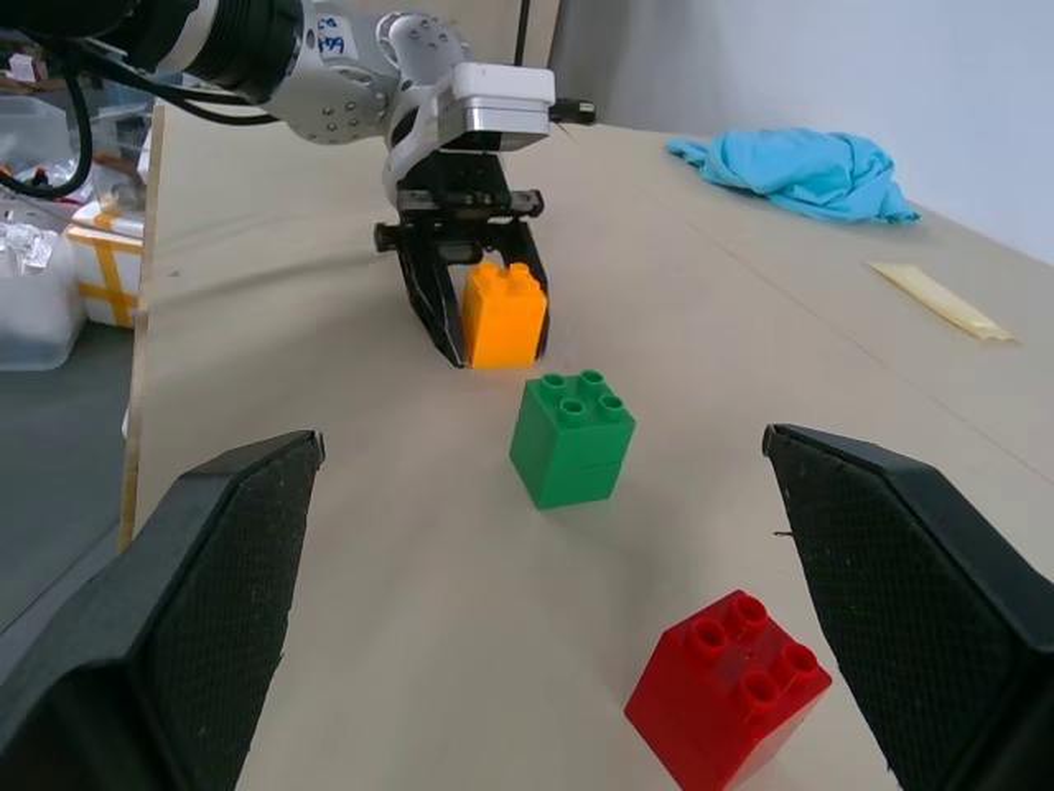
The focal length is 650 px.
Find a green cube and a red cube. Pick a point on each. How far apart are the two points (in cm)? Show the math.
Green cube: pixel (577, 427), depth ~ 22.1 cm
Red cube: pixel (727, 688), depth ~ 14.8 cm
Difference in the image plane ~ 6.3 cm
Depth difference = 22.1 - 14.8 = 7.3 cm
Distance = sqrt(difference in the image plane**2 + depth difference**2) = sqrt(6.3**2 + 7.3**2) = 9.6 cm
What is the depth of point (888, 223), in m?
0.68
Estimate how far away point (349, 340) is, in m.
0.30
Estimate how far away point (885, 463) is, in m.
0.08
